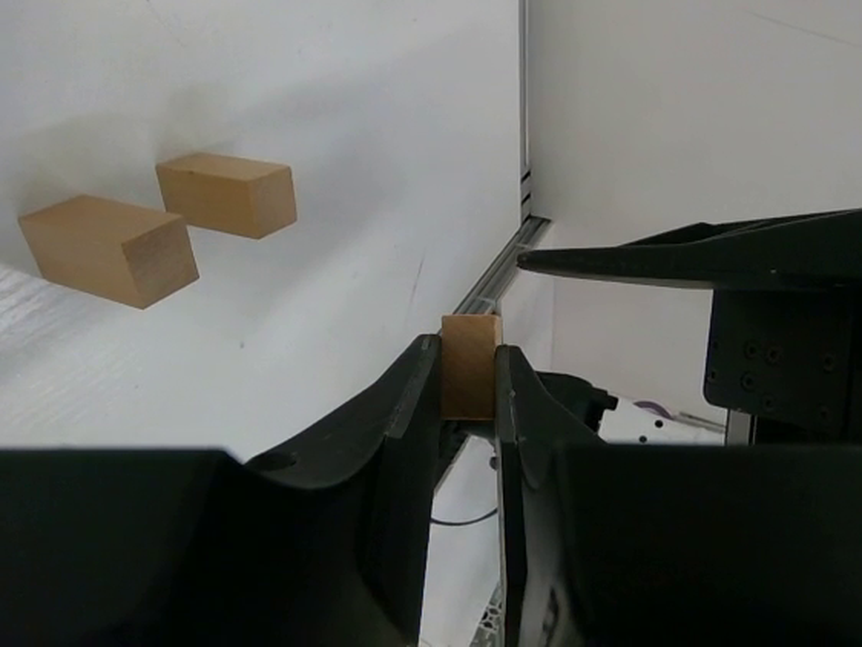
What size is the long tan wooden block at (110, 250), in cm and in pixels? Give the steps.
Actual size ≈ 5.6 cm
Edges: (24, 232), (196, 269)
Apparent size = √((196 − 24)² + (269 − 232)²) = 176 px
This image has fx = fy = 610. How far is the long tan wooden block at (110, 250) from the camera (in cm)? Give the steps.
Depth = focal length × actual size / apparent size = 610 × 5.6 / 176 = 19.4 cm
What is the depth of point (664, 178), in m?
0.69
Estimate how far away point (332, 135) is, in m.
0.34
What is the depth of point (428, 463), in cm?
11.5
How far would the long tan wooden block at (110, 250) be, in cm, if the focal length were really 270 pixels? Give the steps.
Depth = focal length × actual size / apparent size = 270 × 5.6 / 176 = 8.6 cm
